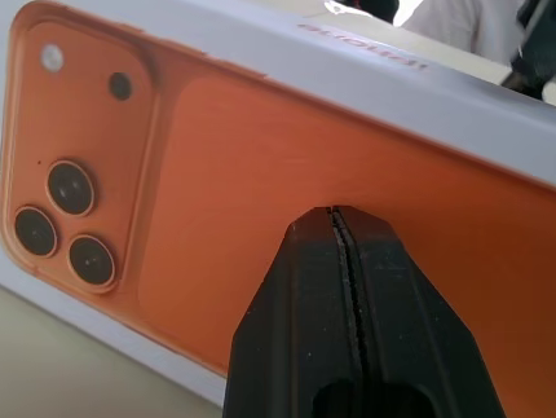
Input: How far apart are the spot at [539, 122] and the spot at [167, 9] in real space, point to point? A rough figure will do. Reply in plain English.
Output: roughly 0.08 m
Input: How far apart are the spot at [402, 88] and the spot at [301, 137] in real space, point to point? A rough figure will do. Reply in plain English.
Output: roughly 0.02 m
Input: How far apart are the spot at [202, 392] and the spot at [25, 42] in real space, point to point? A rough figure will do. Reply in plain English.
Output: roughly 0.10 m
